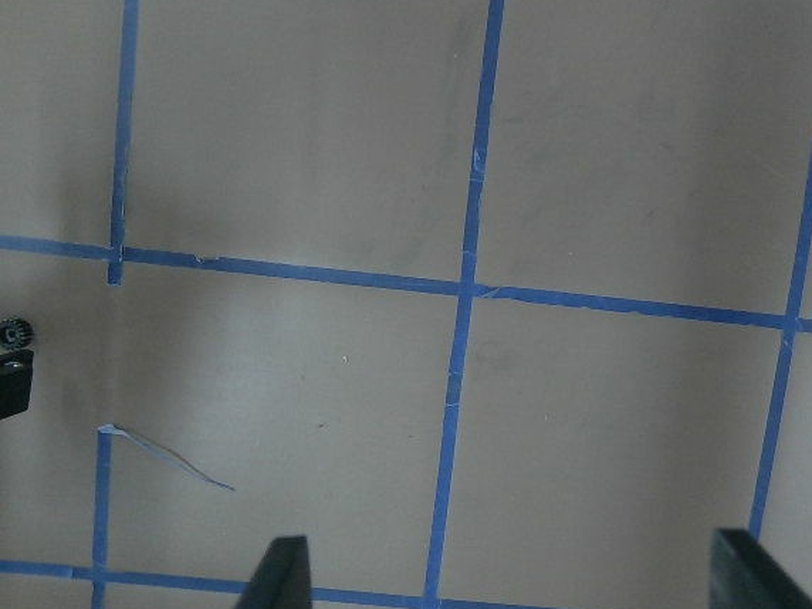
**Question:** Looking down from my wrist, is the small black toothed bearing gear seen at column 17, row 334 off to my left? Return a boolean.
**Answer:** true

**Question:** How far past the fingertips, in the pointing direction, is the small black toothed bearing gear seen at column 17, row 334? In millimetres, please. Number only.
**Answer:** 298

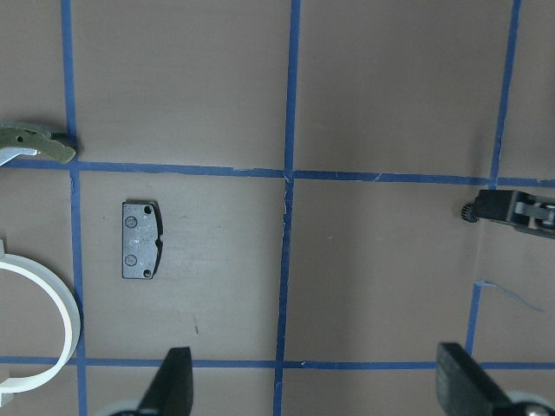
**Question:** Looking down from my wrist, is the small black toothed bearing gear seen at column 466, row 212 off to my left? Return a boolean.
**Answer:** false

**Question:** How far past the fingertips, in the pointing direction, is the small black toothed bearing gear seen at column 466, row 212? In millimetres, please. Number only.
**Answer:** 322

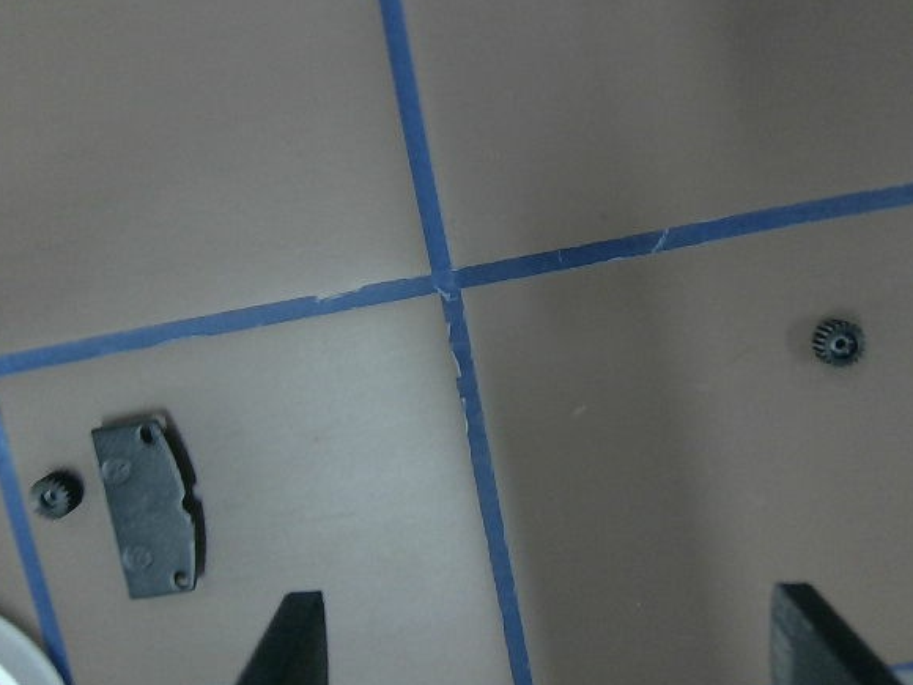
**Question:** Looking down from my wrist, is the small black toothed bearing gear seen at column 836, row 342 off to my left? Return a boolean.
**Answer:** false

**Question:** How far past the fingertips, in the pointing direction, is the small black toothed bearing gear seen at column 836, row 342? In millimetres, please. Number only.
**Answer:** 193

